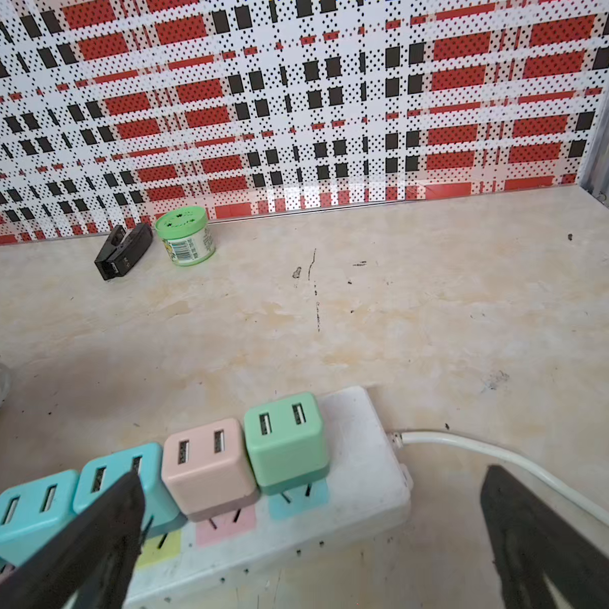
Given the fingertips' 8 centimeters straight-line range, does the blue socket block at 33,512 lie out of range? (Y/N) Y
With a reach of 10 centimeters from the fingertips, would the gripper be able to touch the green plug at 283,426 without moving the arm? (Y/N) Y
